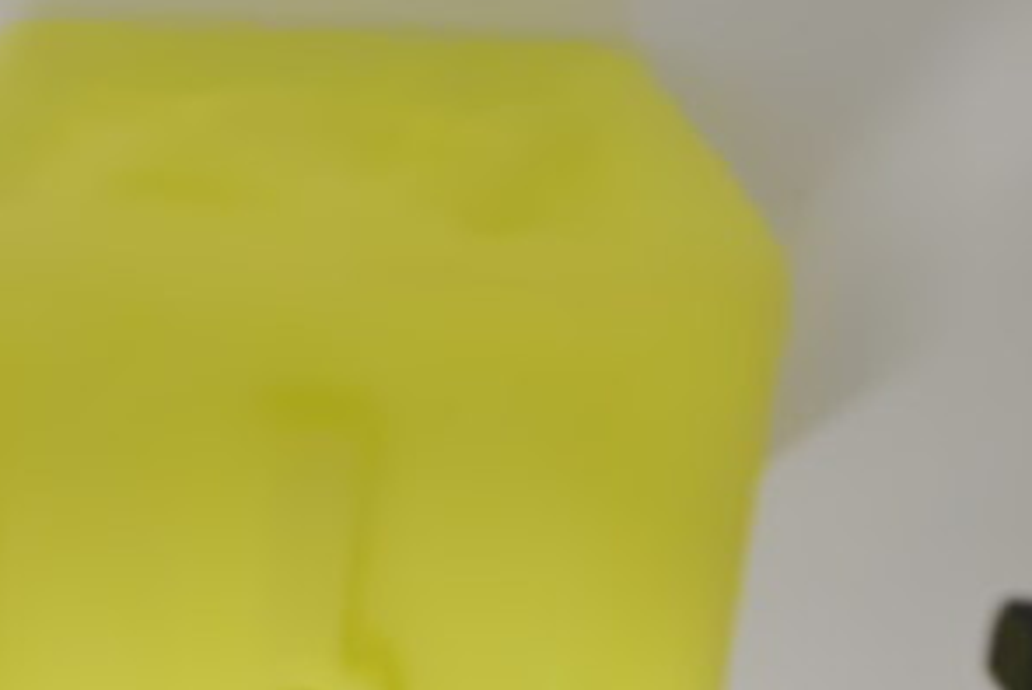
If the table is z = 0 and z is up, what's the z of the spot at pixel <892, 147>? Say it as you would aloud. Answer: Zero centimetres
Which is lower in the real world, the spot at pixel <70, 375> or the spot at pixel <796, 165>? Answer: The spot at pixel <796, 165>
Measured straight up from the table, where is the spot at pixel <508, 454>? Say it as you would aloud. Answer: Five centimetres
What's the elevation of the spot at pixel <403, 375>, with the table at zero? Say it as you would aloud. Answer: Five centimetres
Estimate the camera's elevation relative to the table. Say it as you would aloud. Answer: Fifteen centimetres
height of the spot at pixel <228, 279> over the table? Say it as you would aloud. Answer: Five centimetres
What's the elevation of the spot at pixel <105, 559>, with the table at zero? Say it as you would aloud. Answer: Five centimetres
